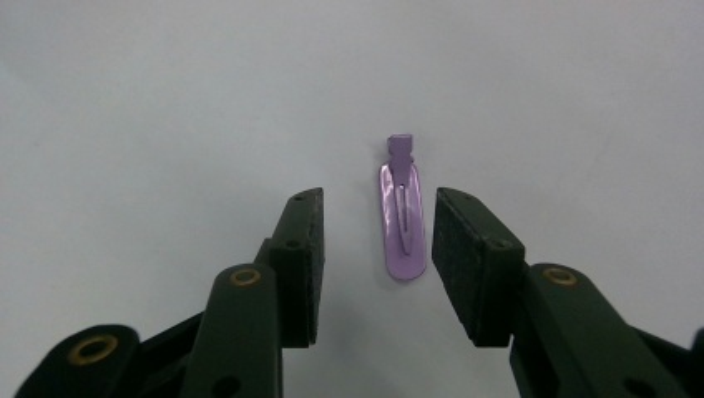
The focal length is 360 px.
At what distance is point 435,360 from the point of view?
13.2 cm

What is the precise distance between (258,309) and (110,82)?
0.138 metres

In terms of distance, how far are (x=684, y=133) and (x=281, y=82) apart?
0.528ft

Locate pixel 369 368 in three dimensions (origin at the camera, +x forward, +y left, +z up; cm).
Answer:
(13.2, -0.7, -6.3)

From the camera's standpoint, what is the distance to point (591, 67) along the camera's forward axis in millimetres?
145

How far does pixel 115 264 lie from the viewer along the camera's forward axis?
0.139 meters

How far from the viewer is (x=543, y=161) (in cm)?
14.0

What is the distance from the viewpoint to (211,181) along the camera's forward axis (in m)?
0.142

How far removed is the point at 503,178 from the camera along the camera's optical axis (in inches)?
5.51

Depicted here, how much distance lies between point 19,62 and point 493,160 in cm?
19.9

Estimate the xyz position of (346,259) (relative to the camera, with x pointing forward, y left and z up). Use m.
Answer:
(0.137, 0.002, -0.023)

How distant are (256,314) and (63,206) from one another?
0.423 ft

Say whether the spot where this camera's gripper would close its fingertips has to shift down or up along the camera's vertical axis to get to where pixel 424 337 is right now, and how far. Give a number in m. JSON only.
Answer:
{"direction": "down", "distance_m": 0.045}

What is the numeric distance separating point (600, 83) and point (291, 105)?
12.4 cm

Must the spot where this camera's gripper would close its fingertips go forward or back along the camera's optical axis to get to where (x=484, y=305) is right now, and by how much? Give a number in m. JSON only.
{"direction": "back", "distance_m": 0.038}

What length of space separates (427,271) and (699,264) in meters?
0.102

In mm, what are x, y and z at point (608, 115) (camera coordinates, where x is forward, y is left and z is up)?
(142, -102, 33)

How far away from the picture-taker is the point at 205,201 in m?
0.141

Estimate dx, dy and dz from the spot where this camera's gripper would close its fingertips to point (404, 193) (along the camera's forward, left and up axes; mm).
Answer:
(25, -11, 9)

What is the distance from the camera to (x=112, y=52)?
5.90 inches

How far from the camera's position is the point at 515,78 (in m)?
0.145

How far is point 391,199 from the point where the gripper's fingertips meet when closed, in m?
0.026
